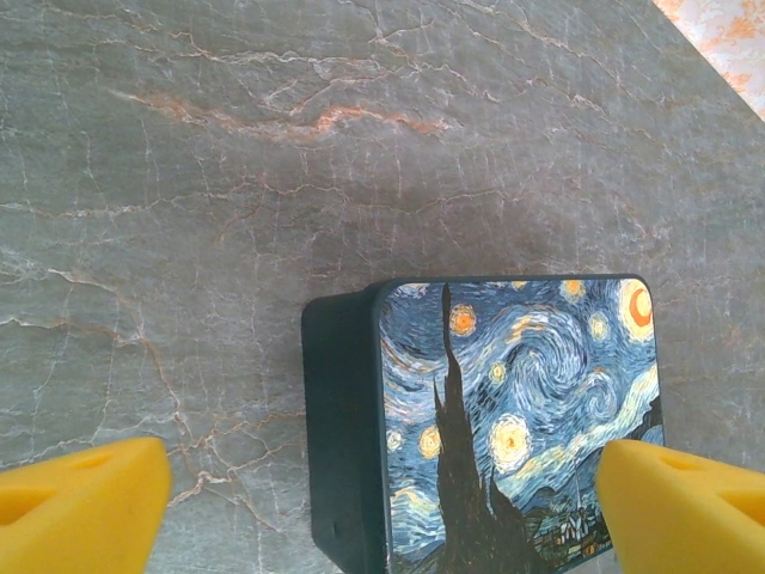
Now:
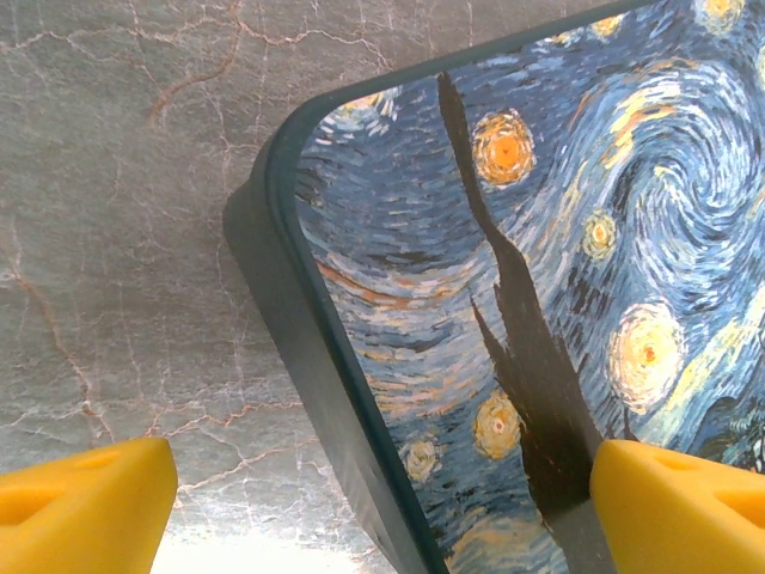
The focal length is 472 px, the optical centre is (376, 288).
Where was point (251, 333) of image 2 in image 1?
[273, 368]
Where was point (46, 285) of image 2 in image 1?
[156, 341]
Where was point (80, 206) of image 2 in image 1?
[176, 294]
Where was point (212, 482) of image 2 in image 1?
[249, 465]
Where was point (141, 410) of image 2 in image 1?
[208, 418]
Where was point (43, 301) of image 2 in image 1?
[154, 351]
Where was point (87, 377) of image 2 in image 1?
[177, 397]
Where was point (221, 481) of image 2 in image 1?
[255, 464]
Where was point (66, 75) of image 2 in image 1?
[170, 221]
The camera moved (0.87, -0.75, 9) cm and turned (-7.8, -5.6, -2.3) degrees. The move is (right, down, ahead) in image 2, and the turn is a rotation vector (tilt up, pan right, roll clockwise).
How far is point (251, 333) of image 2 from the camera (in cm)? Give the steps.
In image 1: (273, 368)
Lens distortion: small
Corrected for the turn = (273, 368) rotated by (7.8, 5.6, 2.3) degrees = (320, 299)
Disparity in x = 320 − 251 = 69 px
Pixels from centre = 320 − 376 = -56 px
Depth = (focal length × move right − pixels from centre × move ahead) ÷ disparity = (472 × 0.87 − (-56) × 9) ÷ 69 = (410.64 − (-504)) ÷ 69 = 914.64 ÷ 69 = 13.3 cm
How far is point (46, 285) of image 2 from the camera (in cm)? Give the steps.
In image 1: (156, 341)
Lens distortion: small
Corrected for the turn = (156, 341) rotated by (7.8, 5.6, 2.3) degrees = (210, 268)
Disparity in x = 210 − 46 = 164 px
Pixels from centre = 210 − 376 = -166 px
Depth = (focal length × move right − pixels from centre × move ahead) ÷ disparity = (472 × 0.87 − (-166) × 9) ÷ 164 = (410.64 − (-1494)) ÷ 164 = 1904.64 ÷ 164 = 11.6 cm
